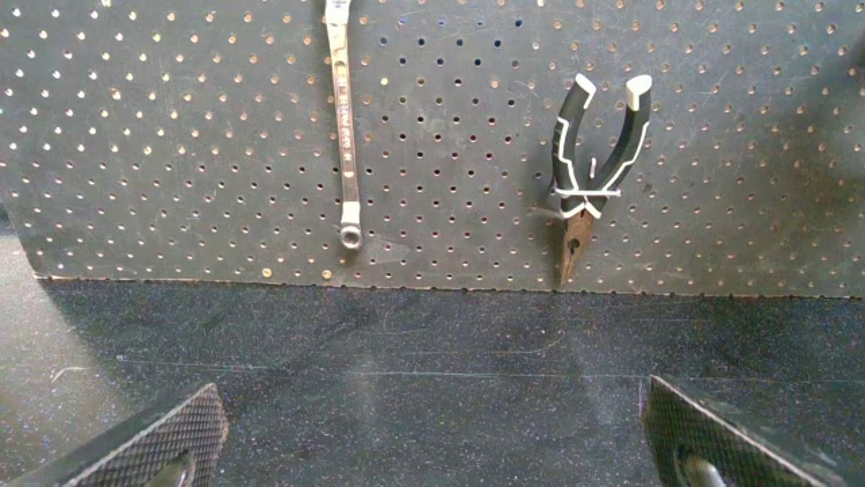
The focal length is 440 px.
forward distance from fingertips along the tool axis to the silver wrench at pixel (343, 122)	9.4 inches
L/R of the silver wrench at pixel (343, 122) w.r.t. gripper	left
